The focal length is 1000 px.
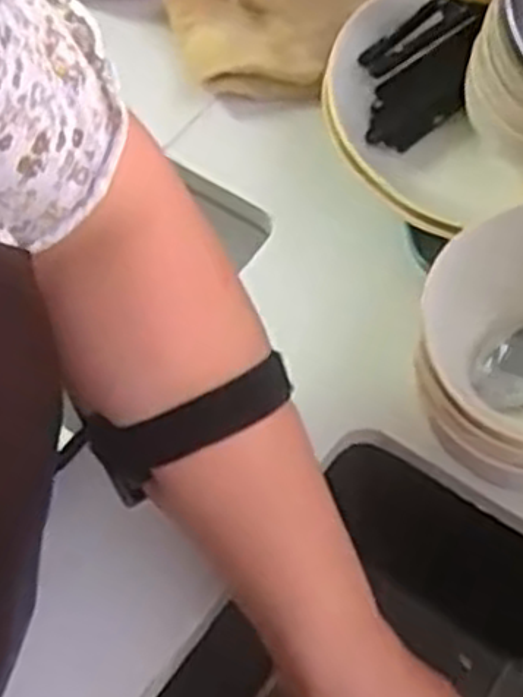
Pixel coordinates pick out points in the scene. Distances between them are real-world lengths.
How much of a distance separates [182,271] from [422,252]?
24.2cm

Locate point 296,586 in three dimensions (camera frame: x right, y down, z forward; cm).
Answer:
(1.4, 9.5, 41.9)

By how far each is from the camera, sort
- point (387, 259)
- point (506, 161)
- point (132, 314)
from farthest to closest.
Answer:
point (387, 259), point (506, 161), point (132, 314)

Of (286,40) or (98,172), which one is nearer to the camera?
(98,172)

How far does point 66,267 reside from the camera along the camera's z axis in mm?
387

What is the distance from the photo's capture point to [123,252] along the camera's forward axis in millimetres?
384

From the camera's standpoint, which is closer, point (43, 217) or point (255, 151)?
point (43, 217)

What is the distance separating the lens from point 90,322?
1.292 ft

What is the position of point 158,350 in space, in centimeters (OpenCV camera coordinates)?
(-4.0, 0.1, 39.5)

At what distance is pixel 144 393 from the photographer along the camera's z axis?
400mm

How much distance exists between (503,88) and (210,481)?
0.26 meters

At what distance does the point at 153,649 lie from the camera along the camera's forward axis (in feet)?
1.58

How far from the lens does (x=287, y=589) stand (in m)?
0.42

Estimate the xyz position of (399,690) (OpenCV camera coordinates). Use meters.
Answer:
(0.057, 0.140, 0.435)

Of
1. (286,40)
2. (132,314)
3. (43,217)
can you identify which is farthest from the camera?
(286,40)

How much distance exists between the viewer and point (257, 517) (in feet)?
1.36

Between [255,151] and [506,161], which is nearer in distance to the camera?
[506,161]

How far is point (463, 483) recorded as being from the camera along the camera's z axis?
53.1cm

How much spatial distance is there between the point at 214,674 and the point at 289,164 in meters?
0.33

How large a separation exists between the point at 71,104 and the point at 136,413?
0.13 metres

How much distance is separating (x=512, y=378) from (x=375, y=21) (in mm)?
238

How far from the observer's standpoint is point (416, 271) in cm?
59.2
